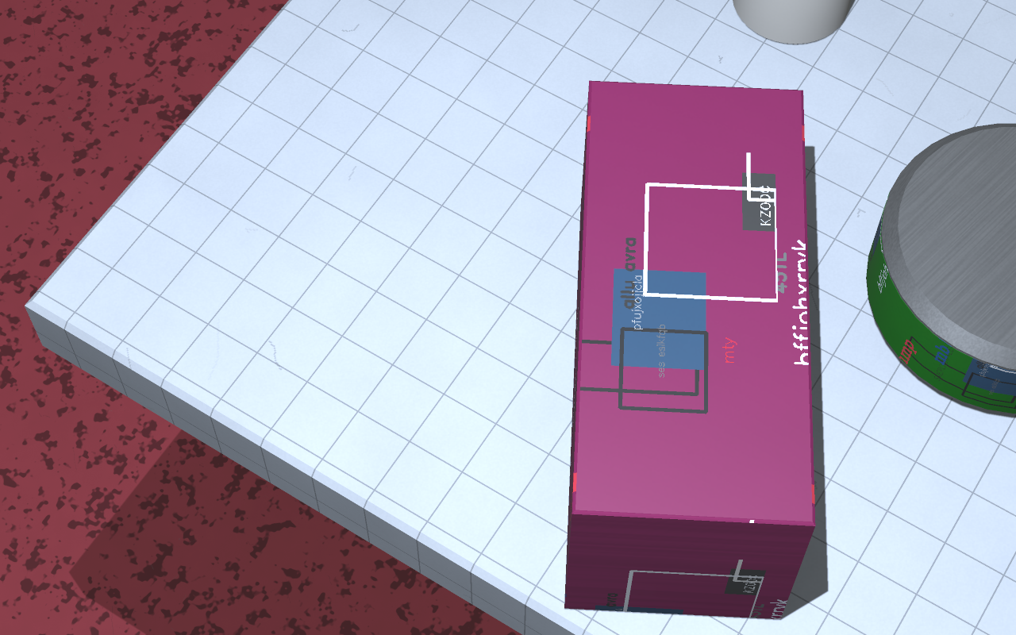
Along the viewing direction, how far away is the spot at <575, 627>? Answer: 20.7 inches
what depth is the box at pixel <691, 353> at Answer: 19.3 inches
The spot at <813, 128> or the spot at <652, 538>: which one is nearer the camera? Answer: The spot at <652, 538>
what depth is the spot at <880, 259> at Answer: 21.8 inches
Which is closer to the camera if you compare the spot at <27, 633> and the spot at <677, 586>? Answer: The spot at <677, 586>
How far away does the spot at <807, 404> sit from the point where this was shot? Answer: 19.0 inches
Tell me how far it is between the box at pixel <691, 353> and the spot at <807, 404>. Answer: 1.3 inches
